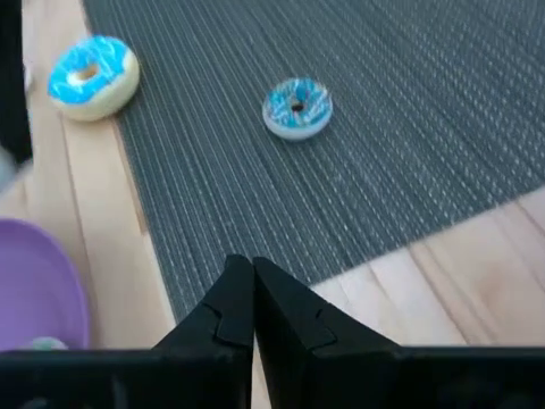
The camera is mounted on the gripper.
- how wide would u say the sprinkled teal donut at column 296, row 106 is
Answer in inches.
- I'd say 1.9 in.
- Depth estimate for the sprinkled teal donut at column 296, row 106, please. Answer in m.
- 0.268 m, roughly.
